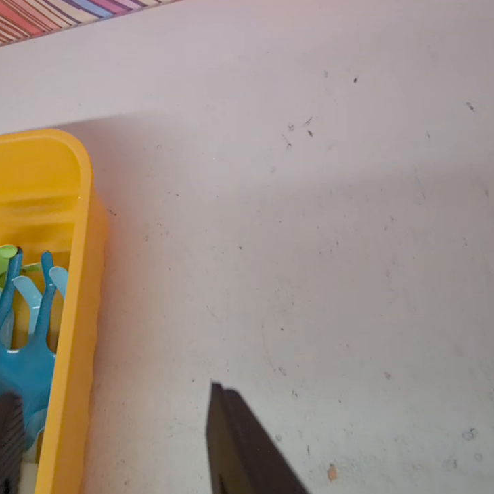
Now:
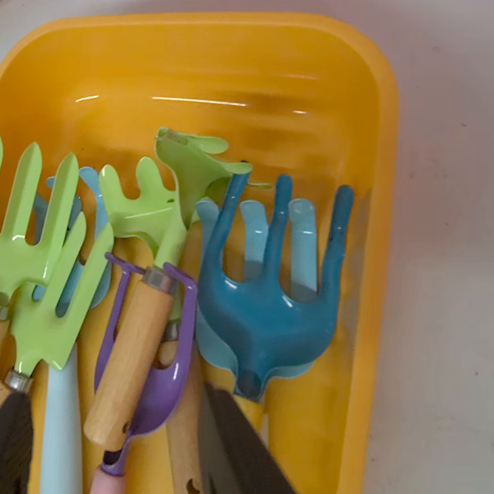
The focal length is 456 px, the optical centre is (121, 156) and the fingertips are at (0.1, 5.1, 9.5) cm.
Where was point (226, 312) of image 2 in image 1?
[3, 378]
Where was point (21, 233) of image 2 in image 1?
out of view
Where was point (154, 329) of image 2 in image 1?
out of view
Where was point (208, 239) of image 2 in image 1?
out of view
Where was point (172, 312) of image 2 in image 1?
out of view
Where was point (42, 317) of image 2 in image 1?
out of view
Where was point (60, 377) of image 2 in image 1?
out of view
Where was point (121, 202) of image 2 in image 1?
out of view
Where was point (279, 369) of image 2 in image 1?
[41, 414]
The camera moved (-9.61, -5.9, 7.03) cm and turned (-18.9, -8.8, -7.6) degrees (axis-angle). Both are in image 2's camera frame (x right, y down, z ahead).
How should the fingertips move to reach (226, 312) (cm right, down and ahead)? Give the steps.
In image 1: (3, 378)
Lens distortion: small
Corrected for the turn = (3, 378) rotated by (18.9, 8.8, 7.6) degrees = (67, 198)
Parallax in x = 67 - 226 = -159 px
Pixels from centre = 67 - 121 = -54 px
Depth = (focal length · move right - pixels from centre · move ahead) / parallax = (456 · (-9.61) - (-54) · 7.03) / (-159) = (-4382.16 - (-379.62)) / (-159) = -4002.54 / (-159) = 25.2 cm
Right of the camera ≈ 5.8 cm
Down from the camera ≈ 8.1 cm
From the fingertips = (right, down, depth) - fingertips = (5.8, 8.1, 25.2) - (0.1, 5.1, 9.5) = (5.7, 3.0, 15.7) cm
Between the fingers? no
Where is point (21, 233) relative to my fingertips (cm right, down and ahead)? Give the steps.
In image 1: out of view, so can't triangulate
Depth ≈ 31.7 cm
Right of the camera ≈ -6.9 cm
Down from the camera ≈ 5.0 cm
From the fingertips = (right, down, depth) - fingertips = (-6.9, 5.0, 31.7) - (0.1, 5.1, 9.5) = (-7.0, -0.1, 22.2) cm
Between the fingers? no
